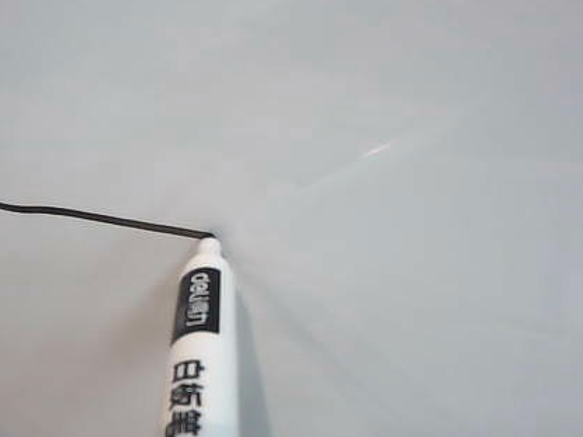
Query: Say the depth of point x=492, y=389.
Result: approximately 168 mm
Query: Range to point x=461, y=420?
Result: approximately 175 mm
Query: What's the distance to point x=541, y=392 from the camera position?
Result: approximately 164 mm
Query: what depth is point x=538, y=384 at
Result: approximately 164 mm
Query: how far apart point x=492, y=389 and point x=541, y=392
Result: approximately 12 mm
